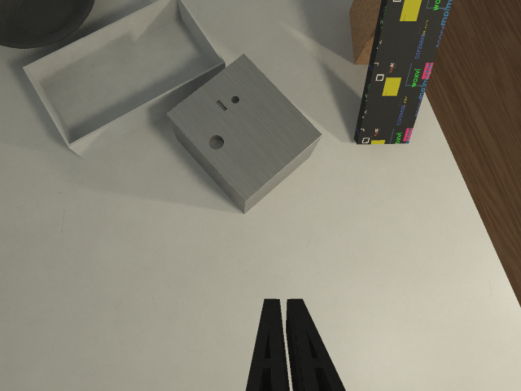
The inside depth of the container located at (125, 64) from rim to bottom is 46mm.
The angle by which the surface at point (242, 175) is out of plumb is 90 degrees.
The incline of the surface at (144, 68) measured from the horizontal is 0 degrees.
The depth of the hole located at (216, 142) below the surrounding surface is 13mm.
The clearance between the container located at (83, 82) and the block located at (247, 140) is 20mm.
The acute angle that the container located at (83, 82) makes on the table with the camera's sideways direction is 33 degrees.
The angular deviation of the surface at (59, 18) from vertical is 90 degrees.
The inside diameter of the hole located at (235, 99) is 9mm.
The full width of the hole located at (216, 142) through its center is 16mm.
